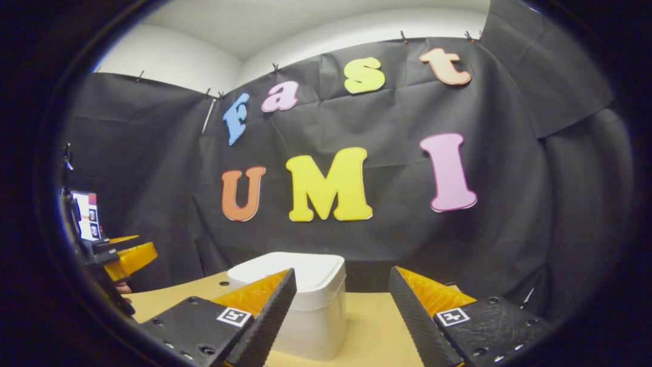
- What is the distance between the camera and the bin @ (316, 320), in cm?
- 24.3 cm
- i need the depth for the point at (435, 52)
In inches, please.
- 23.0 in
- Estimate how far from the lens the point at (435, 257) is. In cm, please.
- 54.2 cm
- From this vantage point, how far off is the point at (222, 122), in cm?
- 110.5 cm
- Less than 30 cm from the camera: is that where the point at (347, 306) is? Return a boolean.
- false
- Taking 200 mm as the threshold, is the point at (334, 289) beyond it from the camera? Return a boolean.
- true
